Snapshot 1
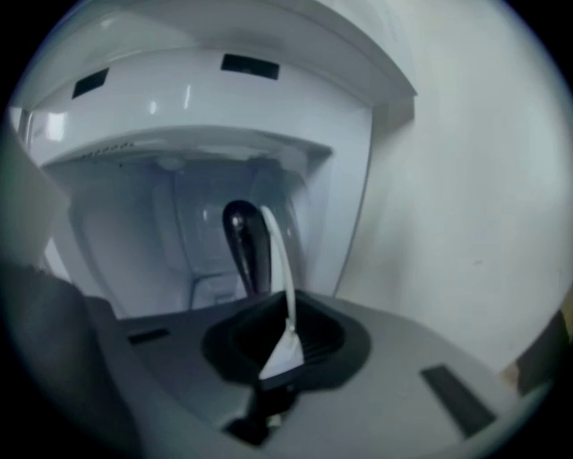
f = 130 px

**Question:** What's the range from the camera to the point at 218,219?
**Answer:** ~29.3 centimeters

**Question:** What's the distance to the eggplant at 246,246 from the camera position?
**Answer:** ~12.9 centimeters

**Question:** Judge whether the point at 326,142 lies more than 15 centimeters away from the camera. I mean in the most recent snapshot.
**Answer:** no

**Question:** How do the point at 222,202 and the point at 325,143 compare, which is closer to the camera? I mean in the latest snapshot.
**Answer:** the point at 325,143

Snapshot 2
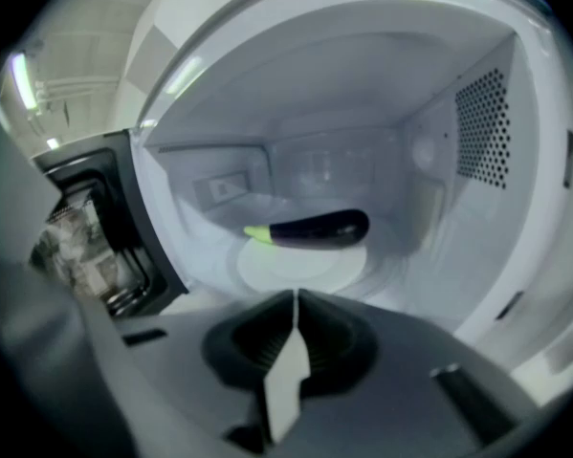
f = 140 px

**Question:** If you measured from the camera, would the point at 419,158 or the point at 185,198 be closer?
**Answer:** the point at 419,158

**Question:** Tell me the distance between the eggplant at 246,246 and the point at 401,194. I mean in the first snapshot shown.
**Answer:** ~13.6 centimeters

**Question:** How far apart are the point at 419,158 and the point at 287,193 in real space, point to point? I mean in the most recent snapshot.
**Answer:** ~27.5 centimeters

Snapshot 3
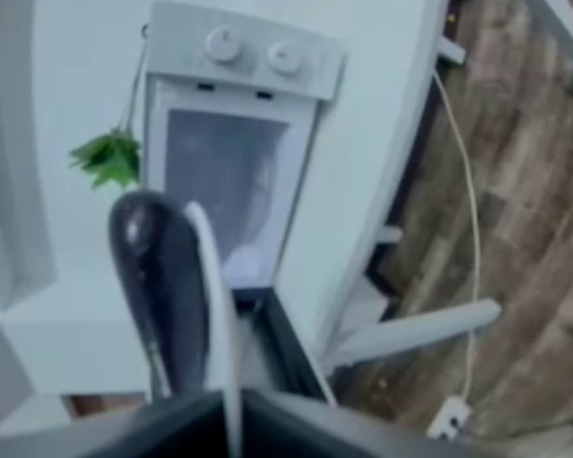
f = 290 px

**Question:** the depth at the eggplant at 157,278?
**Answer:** ~11.7 centimeters

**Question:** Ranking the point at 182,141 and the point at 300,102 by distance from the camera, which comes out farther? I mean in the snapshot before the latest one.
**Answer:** the point at 300,102

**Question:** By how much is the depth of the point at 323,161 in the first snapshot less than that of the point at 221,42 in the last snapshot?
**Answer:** 20.9 centimeters

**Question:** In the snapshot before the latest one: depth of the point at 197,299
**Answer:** ~19.0 centimeters

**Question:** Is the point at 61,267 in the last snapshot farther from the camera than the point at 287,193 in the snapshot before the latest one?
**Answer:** yes

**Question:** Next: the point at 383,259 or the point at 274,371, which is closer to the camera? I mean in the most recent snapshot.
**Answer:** the point at 274,371

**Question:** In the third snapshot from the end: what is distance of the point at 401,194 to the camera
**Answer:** ~7.5 centimeters

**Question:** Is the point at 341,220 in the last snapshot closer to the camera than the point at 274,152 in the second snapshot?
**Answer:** no

